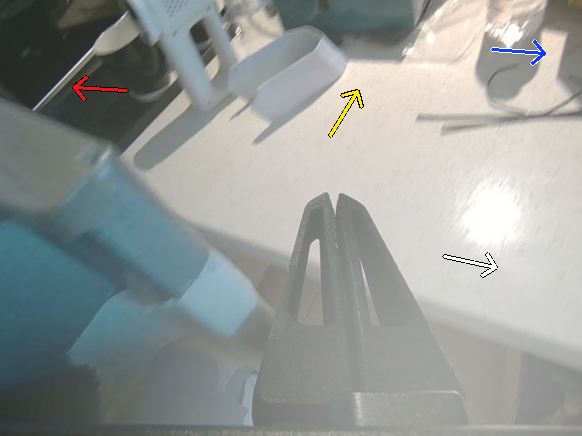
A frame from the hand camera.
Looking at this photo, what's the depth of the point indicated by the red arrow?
76.4 centimetres
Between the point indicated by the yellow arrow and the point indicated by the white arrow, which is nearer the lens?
The point indicated by the white arrow
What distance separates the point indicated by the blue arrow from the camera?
47.6 centimetres
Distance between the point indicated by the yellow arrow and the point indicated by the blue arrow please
23.3 centimetres
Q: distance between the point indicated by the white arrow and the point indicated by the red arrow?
79.2 centimetres
